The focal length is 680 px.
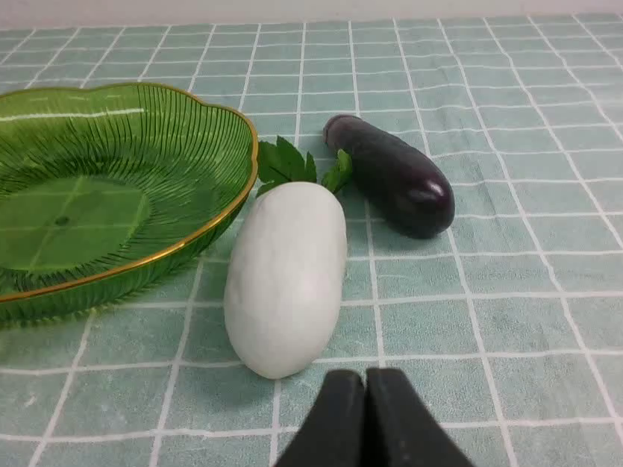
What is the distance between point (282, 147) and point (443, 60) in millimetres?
273

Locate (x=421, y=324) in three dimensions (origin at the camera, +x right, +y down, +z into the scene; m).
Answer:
(0.054, 0.045, 0.332)

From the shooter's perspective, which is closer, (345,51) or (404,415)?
(404,415)

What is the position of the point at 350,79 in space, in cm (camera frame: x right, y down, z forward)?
(3.4, -13.6, 59.8)

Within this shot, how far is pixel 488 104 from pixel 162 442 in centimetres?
38.3

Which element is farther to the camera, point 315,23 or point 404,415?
point 315,23

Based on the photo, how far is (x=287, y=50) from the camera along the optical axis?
26.02 inches

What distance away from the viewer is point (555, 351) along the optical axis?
0.312 meters

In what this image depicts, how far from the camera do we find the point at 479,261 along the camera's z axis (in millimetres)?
372

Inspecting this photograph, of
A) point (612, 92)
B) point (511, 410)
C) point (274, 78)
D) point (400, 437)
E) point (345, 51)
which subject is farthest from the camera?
point (345, 51)

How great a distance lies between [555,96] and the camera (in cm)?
55.0

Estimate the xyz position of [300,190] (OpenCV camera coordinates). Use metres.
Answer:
(-0.006, -0.022, 0.351)

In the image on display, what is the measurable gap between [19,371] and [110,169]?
18.7cm

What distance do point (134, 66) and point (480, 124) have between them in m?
0.328

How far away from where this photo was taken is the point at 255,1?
0.729 m

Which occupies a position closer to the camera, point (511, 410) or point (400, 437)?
point (400, 437)

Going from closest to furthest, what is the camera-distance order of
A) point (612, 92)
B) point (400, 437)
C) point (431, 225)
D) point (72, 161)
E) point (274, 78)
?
1. point (400, 437)
2. point (431, 225)
3. point (72, 161)
4. point (612, 92)
5. point (274, 78)

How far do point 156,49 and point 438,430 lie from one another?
64.2 cm

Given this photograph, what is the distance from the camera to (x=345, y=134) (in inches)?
17.59

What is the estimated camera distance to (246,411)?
0.962 ft

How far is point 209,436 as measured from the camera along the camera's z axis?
0.284 meters

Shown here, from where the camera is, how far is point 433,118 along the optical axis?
524mm

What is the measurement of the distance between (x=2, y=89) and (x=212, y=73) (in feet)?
0.593
